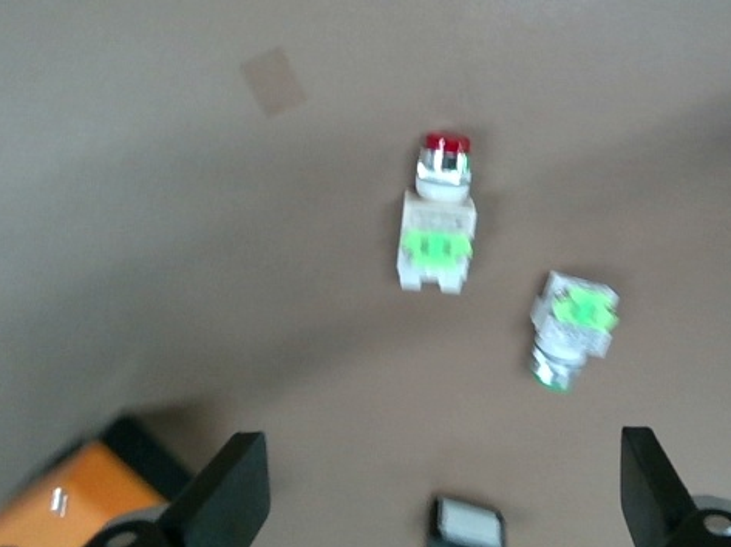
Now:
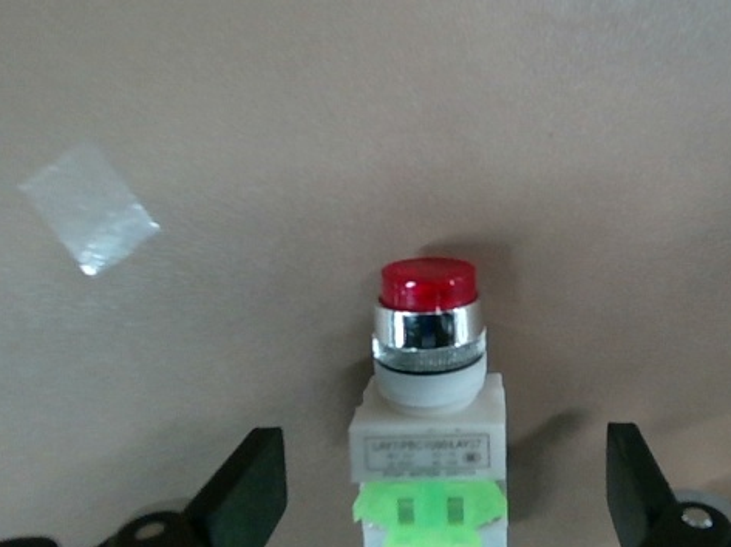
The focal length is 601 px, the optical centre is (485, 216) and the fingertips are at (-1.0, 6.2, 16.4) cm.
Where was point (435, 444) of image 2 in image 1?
[443, 216]
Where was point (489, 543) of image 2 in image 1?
[458, 270]
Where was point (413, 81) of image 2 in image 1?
[452, 43]
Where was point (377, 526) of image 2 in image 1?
[410, 251]
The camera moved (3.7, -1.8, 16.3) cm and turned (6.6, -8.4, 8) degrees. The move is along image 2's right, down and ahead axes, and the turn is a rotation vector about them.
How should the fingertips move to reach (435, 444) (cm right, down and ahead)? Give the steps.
Match in image 1: (443, 216)
Lens distortion: small
Corrected for the turn = (443, 216) rotated by (-6.6, 8.4, -8) degrees = (536, 285)
Shift in y = 285 - 444 = -159 px
Pixels from centre = 285 - 216 = 69 px
Depth = (focal length * move down - pixels from centre * move ahead) / shift = (601 * (-1.8) - 69 * 16.3) / (-159) = (-1081.8 - 1124.7) / (-159) = -2206.5 / (-159) = 13.9 cm
Right of the camera = (x - centre x) * depth / focal length = (435 - 485) * 13.9 / 601 = -1.2 cm
Down from the camera = (y - centre y) * depth / focal length = (444 - 216) * 13.9 / 601 = 5.3 cm
Offset = (right, down, depth) - fingertips = (-1.2, 5.3, 13.9) - (-1.0, 6.2, 16.4) = (-0.2, -0.9, -2.5) cm
Between the fingers? maybe
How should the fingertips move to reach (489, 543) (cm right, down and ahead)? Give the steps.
Match in image 1: (458, 270)
Lens distortion: small
Corrected for the turn = (458, 270) rotated by (-6.6, 8.4, -8) degrees = (559, 338)
Shift in y = 338 - 543 = -205 px
Pixels from centre = 338 - 216 = 122 px
Depth = (focal length * move down - pixels from centre * move ahead) / shift = (601 * (-1.8) - 122 * 16.3) / (-205) = (-1081.8 - 1988.6) / (-205) = -3070.4 / (-205) = 15.0 cm
Right of the camera = (x - centre x) * depth / focal length = (489 - 485) * 15.0 / 601 = 0.1 cm
Down from the camera = (y - centre y) * depth / focal length = (543 - 216) * 15.0 / 601 = 8.2 cm
Offset = (right, down, depth) - fingertips = (0.1, 8.2, 15.0) - (-1.0, 6.2, 16.4) = (1.1, 2.0, -1.4) cm
Between the fingers? no
